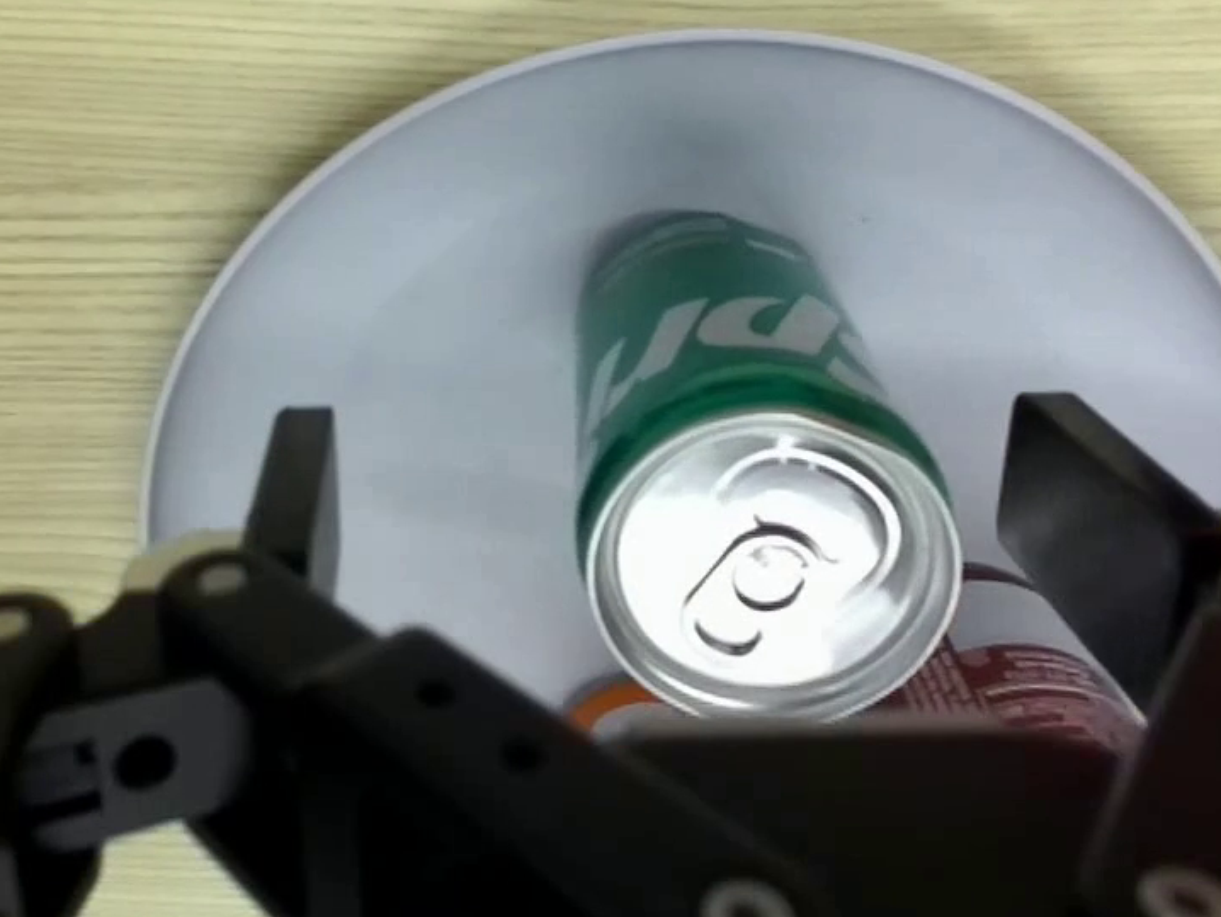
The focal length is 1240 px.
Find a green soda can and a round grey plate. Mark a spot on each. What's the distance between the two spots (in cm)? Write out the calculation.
Green soda can: at (771, 555), depth ≈ 18.3 cm
Round grey plate: at (1027, 278), depth ≈ 27.1 cm
Difference in the image plane ≈ 9.0 cm
Depth difference = 27.1 − 18.3 = 8.8 cm
Straight-line distance = √(difference in the image plane² + depth difference²) = √(9.0² + 8.8²) = 12.6 cm
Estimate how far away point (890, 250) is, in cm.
27.2
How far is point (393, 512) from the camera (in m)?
0.31
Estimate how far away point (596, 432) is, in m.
0.20
